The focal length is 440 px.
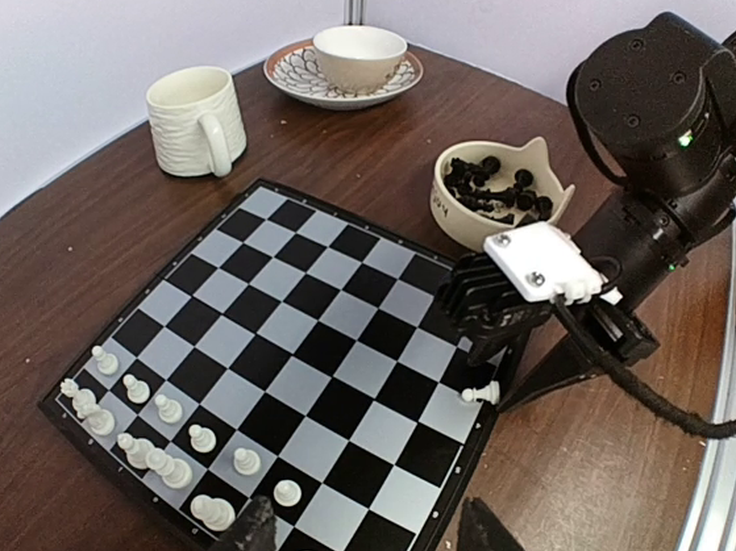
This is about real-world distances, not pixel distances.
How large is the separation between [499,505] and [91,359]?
0.302 meters

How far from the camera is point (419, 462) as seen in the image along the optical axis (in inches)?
9.90

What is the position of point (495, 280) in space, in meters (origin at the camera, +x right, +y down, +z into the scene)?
(0.054, 0.002, 0.181)

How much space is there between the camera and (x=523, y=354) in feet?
1.045

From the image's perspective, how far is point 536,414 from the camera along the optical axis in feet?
0.950

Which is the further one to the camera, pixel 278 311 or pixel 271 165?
pixel 271 165

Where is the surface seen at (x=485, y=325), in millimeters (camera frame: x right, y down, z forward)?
(48, 20, 175)

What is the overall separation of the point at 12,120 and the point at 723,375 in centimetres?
78.0

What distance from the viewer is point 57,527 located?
0.212 m

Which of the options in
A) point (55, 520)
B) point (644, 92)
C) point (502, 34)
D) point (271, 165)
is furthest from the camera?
point (502, 34)

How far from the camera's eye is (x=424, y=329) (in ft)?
1.024

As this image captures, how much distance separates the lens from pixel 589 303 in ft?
0.676

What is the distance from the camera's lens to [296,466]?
24.5 centimetres

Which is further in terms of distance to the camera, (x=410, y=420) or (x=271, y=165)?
(x=271, y=165)

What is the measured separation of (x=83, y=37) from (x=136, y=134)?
0.474ft

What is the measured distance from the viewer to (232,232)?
0.363 m

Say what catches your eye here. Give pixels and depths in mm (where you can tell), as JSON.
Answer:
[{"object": "ribbed mug", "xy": [195, 120], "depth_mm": 379}, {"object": "cream bowl", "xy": [483, 232]}, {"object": "board", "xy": [314, 343], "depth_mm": 299}, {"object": "patterned saucer", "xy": [292, 79]}, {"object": "bench", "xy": [23, 343], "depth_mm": 296}, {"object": "cup", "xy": [358, 51]}]

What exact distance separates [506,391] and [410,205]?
204 millimetres
